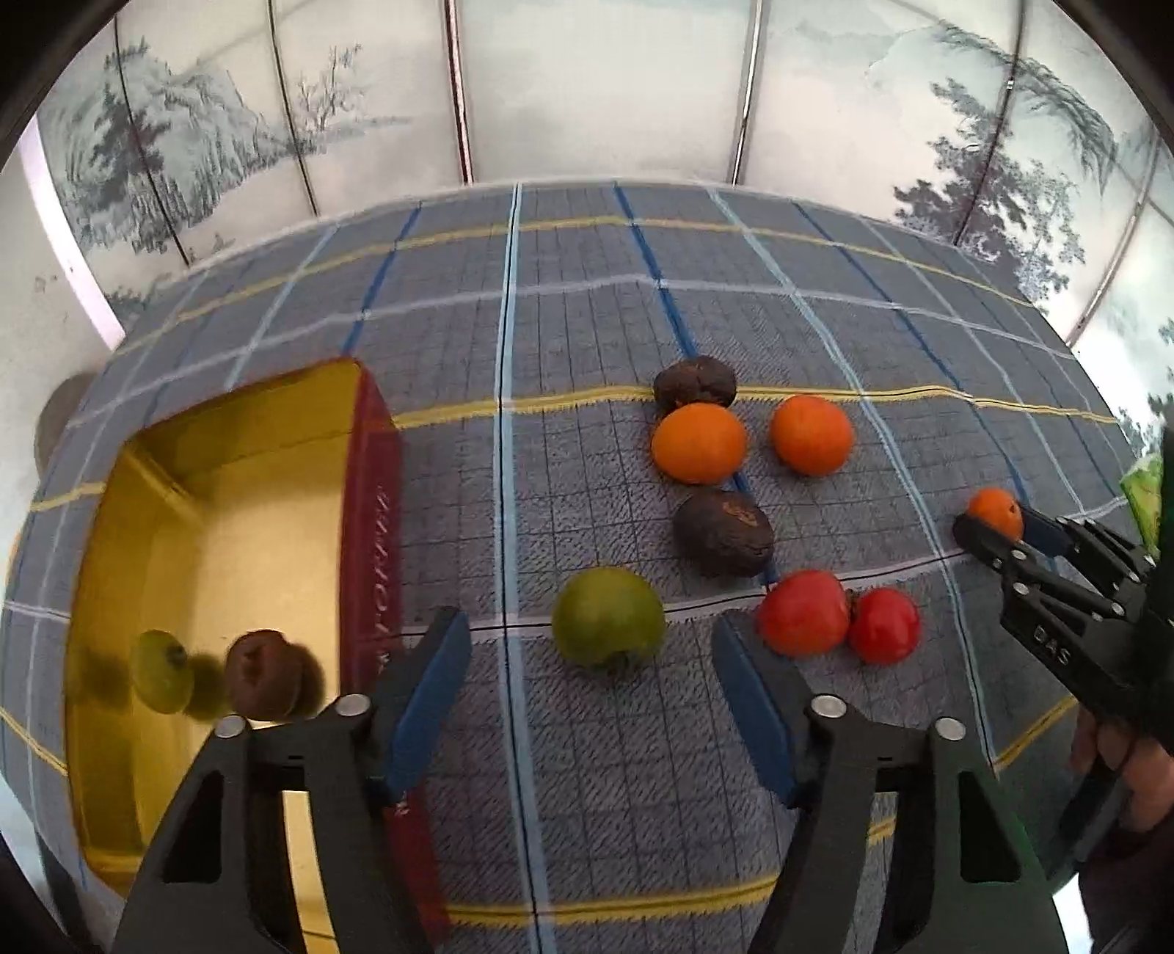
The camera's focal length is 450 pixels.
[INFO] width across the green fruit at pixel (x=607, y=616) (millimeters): 36
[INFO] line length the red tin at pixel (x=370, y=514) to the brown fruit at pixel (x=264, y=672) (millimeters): 75
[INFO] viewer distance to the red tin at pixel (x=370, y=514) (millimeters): 147
